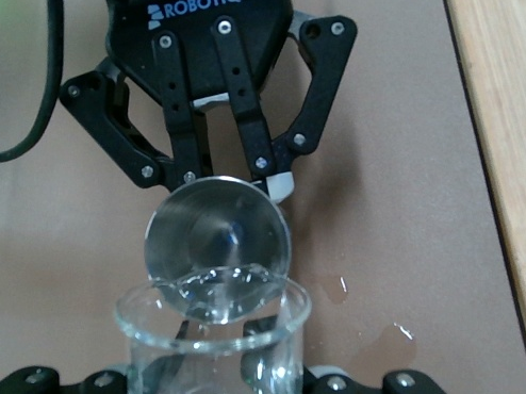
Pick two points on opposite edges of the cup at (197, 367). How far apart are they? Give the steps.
Actual size ≈ 5.0 cm
Edge pixels: (129, 370), (301, 363)
Size in pixels = √((301 − 129)² + (370 − 363)²) = 172 px
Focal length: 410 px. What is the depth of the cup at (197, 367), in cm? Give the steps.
Depth = focal length × actual size / size in pixels = 410 × 5.0 / 172 = 11.9 cm
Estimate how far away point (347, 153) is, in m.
0.264
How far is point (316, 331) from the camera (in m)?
0.242
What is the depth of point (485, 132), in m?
0.219
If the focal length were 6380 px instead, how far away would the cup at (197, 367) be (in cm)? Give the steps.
Depth = focal length × actual size / size in pixels = 6380 × 5.0 / 172 = 185.5 cm
